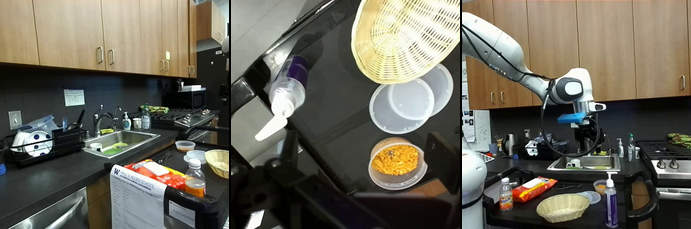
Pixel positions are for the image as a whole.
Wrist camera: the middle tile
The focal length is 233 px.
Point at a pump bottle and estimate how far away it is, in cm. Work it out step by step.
Position in the image: (289, 83)
Edge pixels: (268, 95), (302, 104)
Apparent size = √((302 - 268)² + (104 - 95)²) = 35 px
Real size ≈ 4.5 cm
Depth = focal length · real size / apparent size = 233 · 4.5 / 35 = 30.0 cm
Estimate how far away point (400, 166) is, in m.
0.51
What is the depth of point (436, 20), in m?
0.38
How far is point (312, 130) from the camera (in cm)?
49.5
